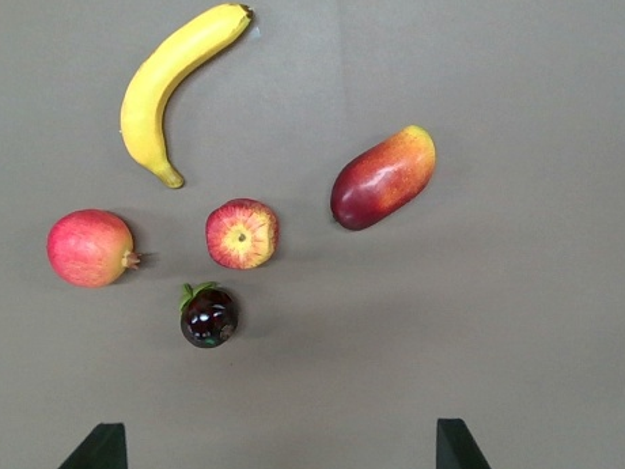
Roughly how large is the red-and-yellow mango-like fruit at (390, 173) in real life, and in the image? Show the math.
Physical size ≈ 11.5 cm
Edges: (332, 211), (433, 147)
Size in the image = √((433 - 332)² + (211 - 147)²) = 120 px
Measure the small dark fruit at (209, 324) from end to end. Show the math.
Physical size ≈ 6.5 cm
Edges: (209, 283), (209, 347)
Size in the image = 347 - 283 = 64 px
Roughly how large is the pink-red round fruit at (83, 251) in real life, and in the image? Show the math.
Physical size ≈ 7.8 cm
Edges: (52, 267), (129, 229)
Size in the image = √((129 - 52)² + (267 - 229)²) = 86 px
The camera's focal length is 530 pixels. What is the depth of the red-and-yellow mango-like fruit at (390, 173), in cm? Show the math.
Distance from the camera = focal length × physical size / size in the image = 530 × 11.5 / 120 = 50.8 cm
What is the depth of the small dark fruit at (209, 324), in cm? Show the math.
Distance from the camera = focal length × physical size / size in the image = 530 × 6.5 / 64 = 53.8 cm
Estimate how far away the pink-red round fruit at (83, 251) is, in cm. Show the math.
Distance from the camera = focal length × physical size / size in the image = 530 × 7.8 / 86 = 48.1 cm
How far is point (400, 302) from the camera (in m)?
0.574
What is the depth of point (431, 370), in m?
0.590
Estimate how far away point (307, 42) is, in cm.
52.0
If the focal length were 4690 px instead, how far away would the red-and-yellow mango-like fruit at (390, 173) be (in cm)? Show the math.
Distance from the camera = focal length × physical size / size in the image = 4690 × 11.5 / 120 = 449.5 cm
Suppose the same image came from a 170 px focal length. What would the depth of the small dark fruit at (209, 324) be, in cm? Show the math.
Distance from the camera = focal length × physical size / size in the image = 170 × 6.5 / 64 = 17.3 cm
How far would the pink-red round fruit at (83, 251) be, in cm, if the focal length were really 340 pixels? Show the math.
Distance from the camera = focal length × physical size / size in the image = 340 × 7.8 / 86 = 30.8 cm
